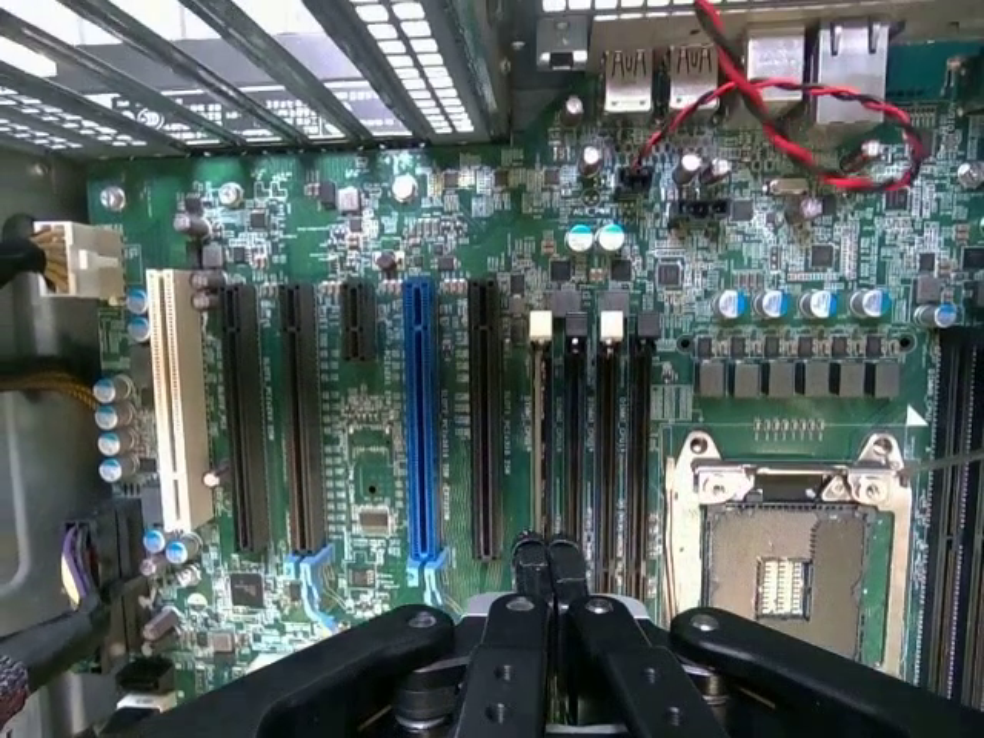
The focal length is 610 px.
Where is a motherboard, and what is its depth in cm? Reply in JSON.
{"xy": [397, 360], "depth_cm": 20.1}
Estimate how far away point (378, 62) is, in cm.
12.6
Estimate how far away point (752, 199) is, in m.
0.185
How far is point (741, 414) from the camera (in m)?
0.192
